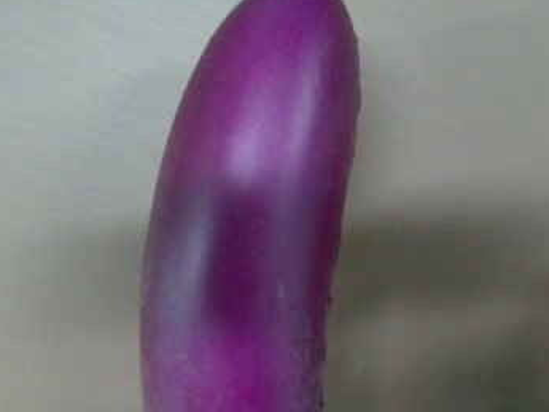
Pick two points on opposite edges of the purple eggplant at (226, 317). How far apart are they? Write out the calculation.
Actual size ~ 3.3 cm
Opposite edges: (142, 310), (324, 327)
Size in the image = sqrt((324 - 142)**2 + (327 - 310)**2) = 183 px
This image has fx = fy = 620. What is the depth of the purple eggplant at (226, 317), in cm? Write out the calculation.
Depth = focal length * actual size / size in the image = 620 * 3.3 / 183 = 11.2 cm
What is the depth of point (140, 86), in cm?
16.5
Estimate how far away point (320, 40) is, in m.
0.10
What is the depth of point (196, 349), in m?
0.11
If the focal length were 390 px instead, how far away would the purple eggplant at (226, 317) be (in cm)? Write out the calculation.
Depth = focal length * actual size / size in the image = 390 * 3.3 / 183 = 7.0 cm
